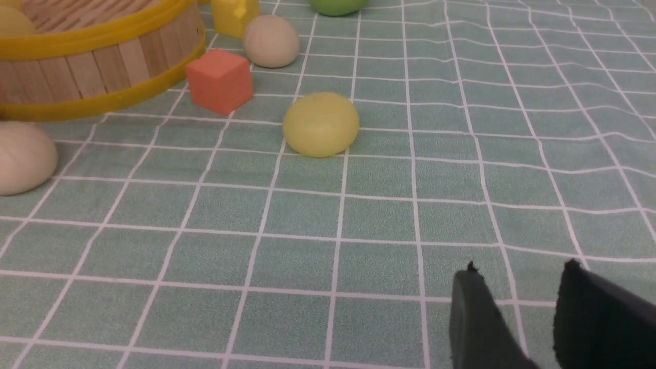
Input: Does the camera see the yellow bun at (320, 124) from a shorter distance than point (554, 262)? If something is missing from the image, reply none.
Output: Nope
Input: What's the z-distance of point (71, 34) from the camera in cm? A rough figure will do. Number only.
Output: 32
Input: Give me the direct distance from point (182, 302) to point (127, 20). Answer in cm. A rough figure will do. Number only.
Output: 22
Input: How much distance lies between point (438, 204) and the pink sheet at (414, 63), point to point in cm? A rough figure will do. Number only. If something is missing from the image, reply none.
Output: none
